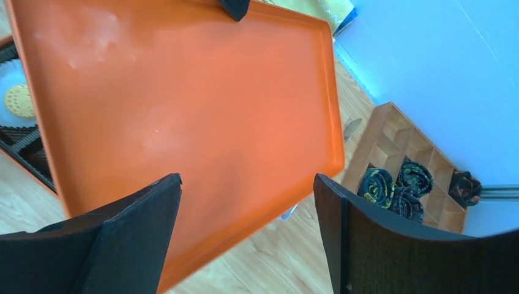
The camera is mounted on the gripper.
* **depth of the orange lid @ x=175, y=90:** 0.20 meters
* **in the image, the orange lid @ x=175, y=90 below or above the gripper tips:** Above
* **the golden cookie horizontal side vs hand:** Left
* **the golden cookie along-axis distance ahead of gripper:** 0.18 meters
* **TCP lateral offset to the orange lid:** Left 0.06 meters
